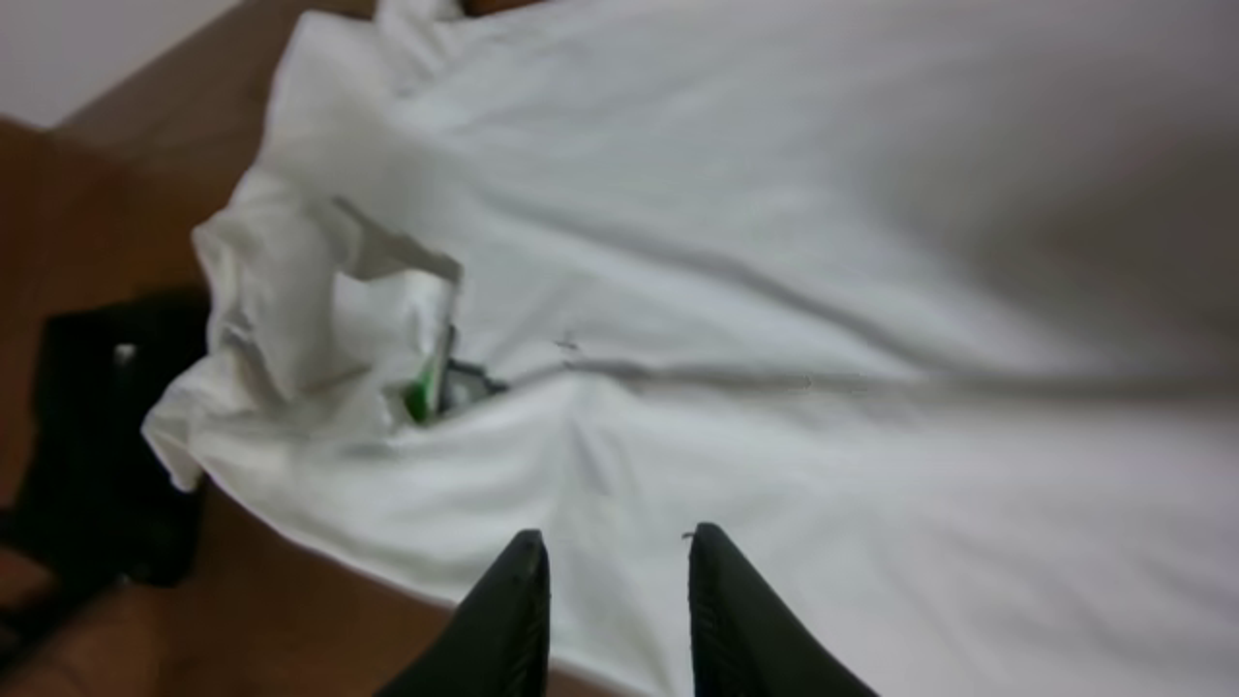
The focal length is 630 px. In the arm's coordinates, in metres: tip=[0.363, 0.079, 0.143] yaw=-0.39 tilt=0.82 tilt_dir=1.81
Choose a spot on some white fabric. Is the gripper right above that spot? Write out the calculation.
White fabric: pixel (833, 225)
Where the gripper would land: (848, 521)
Offset right in the picture ~ 0.002 m
Offset up in the picture ~ 0.111 m
Picture right, in the arm's axes = (cos(yaw), sin(yaw)) = (cos(-0.39), sin(-0.39)) = (0.925, -0.380)
Picture up, in the arm's axes = (-sin(yaw), cos(yaw)) = (0.380, 0.925)
Move = offset right * picture right + offset up * picture up = 0.002 * (0.925, -0.380) + 0.111 * (0.380, 0.925) = (0.044, 0.102) m
Goal = tip + move = (0.363, 0.079) + (0.044, 0.102) = (0.407, 0.181) m
Length of the move = sqrt(0.044**2 + 0.102**2) = 0.111 m
Lined up (within 0.02 m)? 0.111 >= 0.02, so no
